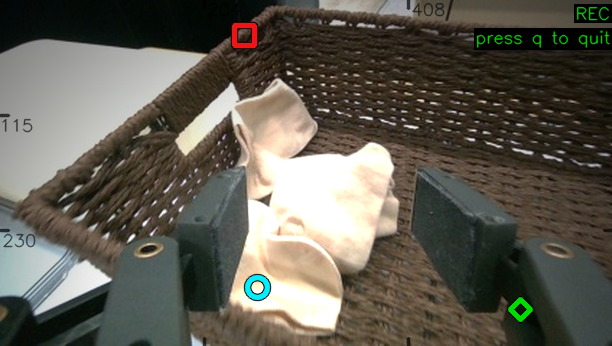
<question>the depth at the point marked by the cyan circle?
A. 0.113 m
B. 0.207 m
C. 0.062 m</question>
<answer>B</answer>
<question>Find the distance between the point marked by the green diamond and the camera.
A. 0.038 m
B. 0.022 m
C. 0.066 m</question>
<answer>C</answer>
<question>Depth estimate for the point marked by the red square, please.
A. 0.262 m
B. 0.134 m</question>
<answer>A</answer>
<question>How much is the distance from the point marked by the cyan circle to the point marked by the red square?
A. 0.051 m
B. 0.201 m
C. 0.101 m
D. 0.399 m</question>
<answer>B</answer>
